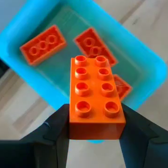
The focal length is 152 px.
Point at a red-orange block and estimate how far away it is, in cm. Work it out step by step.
Pixel: (94, 95)
Endpoints: (70, 97), (119, 97)
Apparent size = 119 - 70 = 49 px
Real size: about 3.1 cm
Depth = focal length * real size / apparent size = 152 * 3.1 / 49 = 9.6 cm
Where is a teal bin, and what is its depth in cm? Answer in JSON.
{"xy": [149, 65], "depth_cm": 20.3}
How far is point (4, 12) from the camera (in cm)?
26.2
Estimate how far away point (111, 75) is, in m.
0.108
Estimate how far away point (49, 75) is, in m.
0.250
